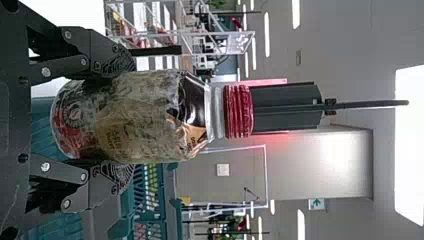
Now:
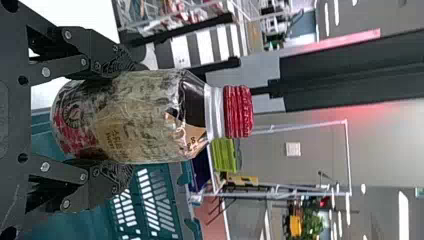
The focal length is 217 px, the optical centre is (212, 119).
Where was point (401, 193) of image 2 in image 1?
[299, 210]
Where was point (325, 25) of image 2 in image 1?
[245, 69]
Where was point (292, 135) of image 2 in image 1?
[222, 157]
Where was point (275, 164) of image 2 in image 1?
[207, 184]
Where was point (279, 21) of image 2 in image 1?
[208, 59]
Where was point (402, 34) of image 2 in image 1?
[300, 84]
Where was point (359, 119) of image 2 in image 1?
[273, 145]
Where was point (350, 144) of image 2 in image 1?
[267, 165]
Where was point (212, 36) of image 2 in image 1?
[150, 62]
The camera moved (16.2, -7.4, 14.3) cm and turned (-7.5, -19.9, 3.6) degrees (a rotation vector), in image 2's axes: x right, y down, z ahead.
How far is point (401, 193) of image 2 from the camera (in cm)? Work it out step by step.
Same point in image 1: (299, 210)
Lens distortion: small
Corrected for the turn = (299, 210) rotated by (7.5, 19.9, -3.6) degrees = (404, 186)
Shift in y = 186 - 193 = -7 px, too small to triangulate
Depth ≈ 326.2 cm
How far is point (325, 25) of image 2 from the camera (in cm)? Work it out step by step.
Same point in image 1: (245, 69)
Lens distortion: small
Corrected for the turn = (245, 69) rotated by (7.5, 19.9, -3.6) degrees = (329, 24)
Shift in x = 329 - 325 = 4 px, too small to triangulate
Depth ≈ 601.5 cm
